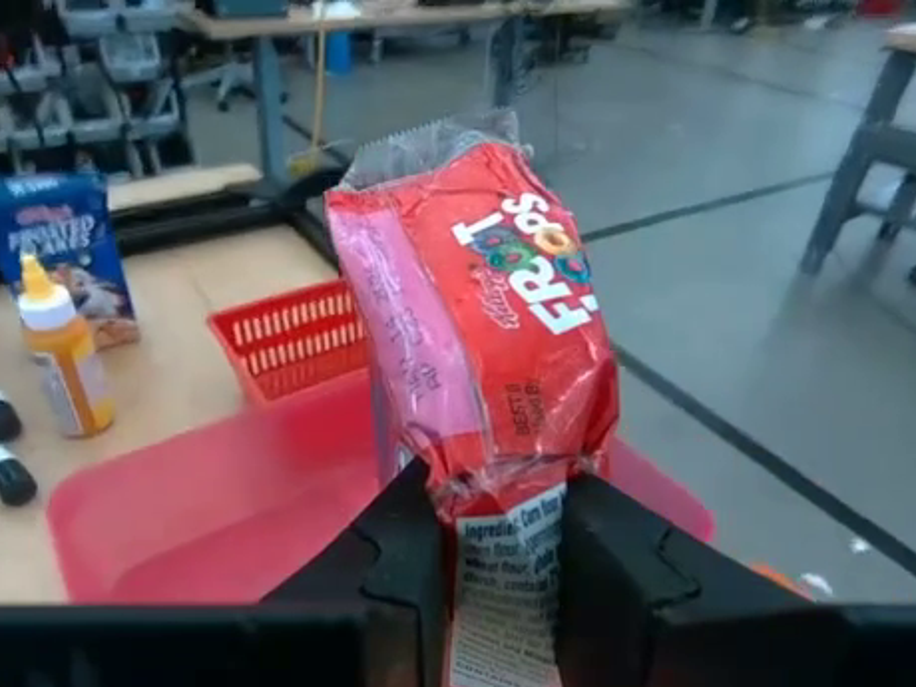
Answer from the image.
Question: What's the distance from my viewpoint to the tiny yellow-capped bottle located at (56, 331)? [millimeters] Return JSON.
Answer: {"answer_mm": 364}

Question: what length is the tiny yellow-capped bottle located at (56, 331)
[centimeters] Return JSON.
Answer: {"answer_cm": 11.6}

